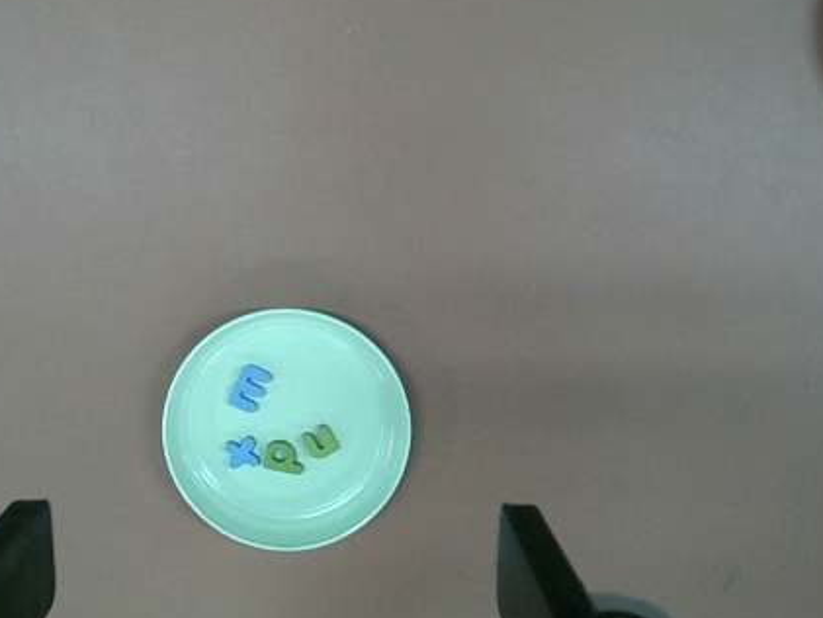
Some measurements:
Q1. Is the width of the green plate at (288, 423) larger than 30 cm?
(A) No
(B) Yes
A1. A

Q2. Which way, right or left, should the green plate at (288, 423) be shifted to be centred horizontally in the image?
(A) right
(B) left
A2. A

